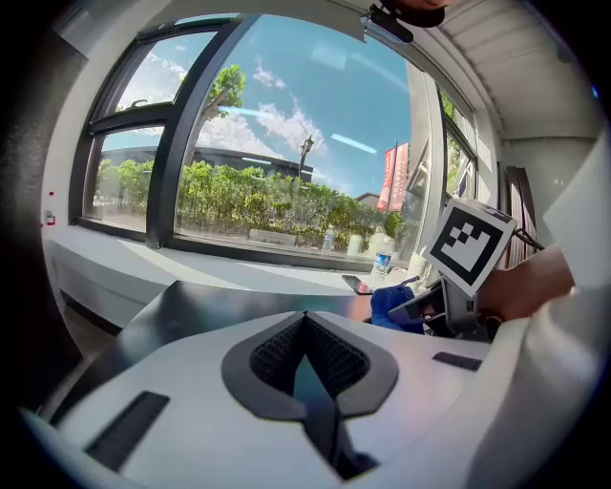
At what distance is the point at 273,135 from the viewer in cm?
62.3

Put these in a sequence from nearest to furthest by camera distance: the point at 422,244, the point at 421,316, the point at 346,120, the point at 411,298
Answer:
1. the point at 421,316
2. the point at 411,298
3. the point at 346,120
4. the point at 422,244

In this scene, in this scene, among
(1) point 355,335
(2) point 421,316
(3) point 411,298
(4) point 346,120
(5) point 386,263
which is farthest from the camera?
(4) point 346,120

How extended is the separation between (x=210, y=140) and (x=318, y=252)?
32.43 inches

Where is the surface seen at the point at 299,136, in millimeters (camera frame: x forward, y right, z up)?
(656, -28, 556)

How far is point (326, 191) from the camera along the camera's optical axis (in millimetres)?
761

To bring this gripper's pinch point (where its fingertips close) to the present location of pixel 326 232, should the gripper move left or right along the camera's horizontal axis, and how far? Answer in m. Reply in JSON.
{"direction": "right", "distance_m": 0.113}

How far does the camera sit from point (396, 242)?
0.986 m

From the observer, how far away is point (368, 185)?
826 mm

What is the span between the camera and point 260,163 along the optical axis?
0.641 metres

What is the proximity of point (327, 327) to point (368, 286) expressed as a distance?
1.906ft

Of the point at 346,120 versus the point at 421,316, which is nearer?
the point at 421,316

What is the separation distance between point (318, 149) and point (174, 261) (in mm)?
846

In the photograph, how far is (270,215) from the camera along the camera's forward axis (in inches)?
27.99

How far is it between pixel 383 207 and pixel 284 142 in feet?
2.403

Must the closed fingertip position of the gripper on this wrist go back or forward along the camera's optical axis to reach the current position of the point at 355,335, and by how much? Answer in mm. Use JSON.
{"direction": "back", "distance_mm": 40}

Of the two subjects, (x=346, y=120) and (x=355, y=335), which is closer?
(x=355, y=335)

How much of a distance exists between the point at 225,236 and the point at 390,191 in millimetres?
1065

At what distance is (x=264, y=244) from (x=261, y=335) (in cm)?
68.6

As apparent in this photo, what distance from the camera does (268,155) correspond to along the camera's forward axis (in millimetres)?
642

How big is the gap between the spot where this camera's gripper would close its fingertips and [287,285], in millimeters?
399

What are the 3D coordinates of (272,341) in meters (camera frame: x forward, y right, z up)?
(0.071, -0.018, -0.056)

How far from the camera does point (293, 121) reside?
2.066 feet

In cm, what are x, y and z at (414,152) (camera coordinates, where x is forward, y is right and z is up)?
(88.8, 89.1, 72.9)

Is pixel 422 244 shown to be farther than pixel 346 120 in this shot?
Yes

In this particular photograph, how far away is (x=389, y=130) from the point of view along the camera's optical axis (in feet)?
2.592

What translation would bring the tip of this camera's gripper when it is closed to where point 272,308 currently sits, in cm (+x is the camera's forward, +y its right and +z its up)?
(9.9, -5.8, -4.8)
